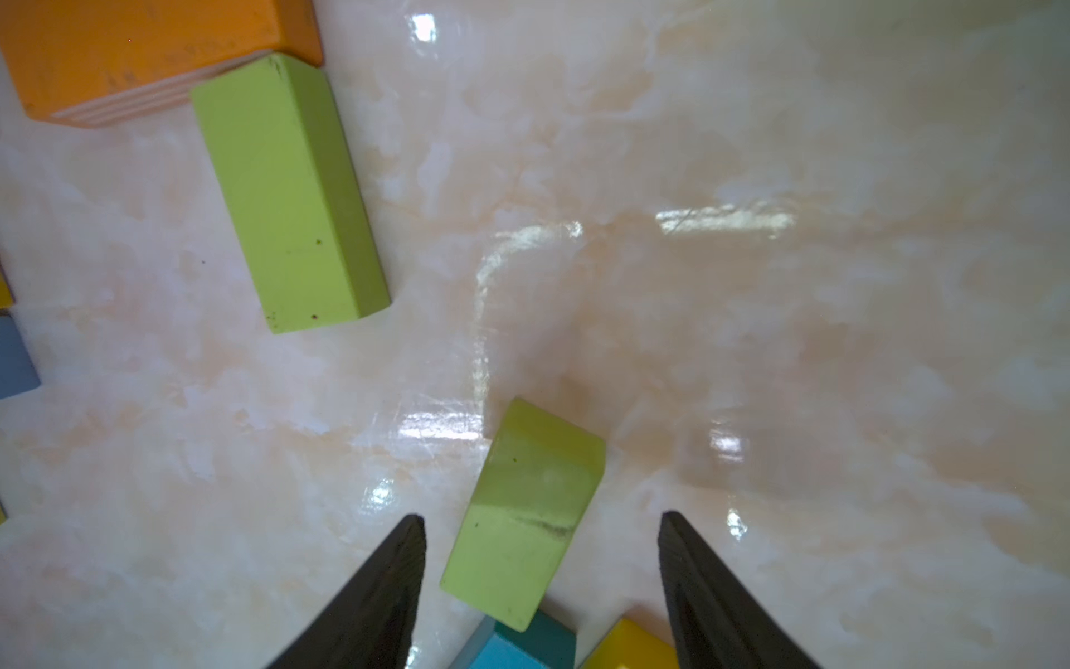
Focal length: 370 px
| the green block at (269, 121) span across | 3 centimeters. |
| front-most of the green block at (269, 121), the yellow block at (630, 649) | The green block. |
